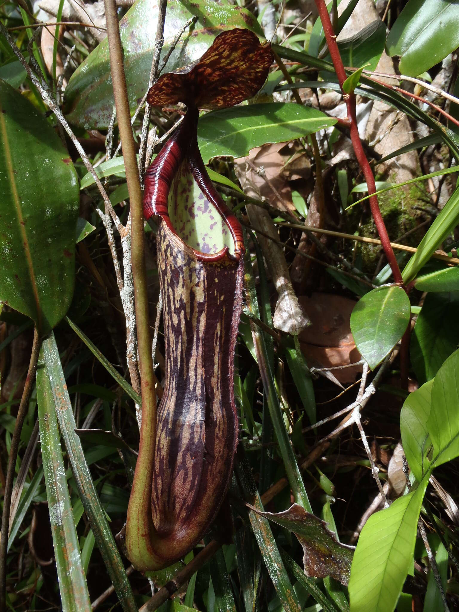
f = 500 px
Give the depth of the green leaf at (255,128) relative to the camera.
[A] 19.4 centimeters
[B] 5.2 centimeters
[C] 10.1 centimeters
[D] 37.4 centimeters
[A]

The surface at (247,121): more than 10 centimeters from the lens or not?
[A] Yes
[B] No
[A]

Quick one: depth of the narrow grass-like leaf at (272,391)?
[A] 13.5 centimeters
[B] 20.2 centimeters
[B]

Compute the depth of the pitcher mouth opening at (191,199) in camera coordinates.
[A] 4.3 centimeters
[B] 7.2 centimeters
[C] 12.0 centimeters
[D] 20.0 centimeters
[D]

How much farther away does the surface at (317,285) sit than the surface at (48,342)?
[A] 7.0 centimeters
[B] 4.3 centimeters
[A]

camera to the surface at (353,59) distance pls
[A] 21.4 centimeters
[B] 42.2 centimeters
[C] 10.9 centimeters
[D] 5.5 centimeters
[A]

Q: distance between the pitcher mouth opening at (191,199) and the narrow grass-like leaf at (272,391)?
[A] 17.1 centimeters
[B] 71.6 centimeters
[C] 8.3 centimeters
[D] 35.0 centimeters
[C]

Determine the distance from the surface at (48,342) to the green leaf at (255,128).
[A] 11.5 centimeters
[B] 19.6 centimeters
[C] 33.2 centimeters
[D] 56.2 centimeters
[A]

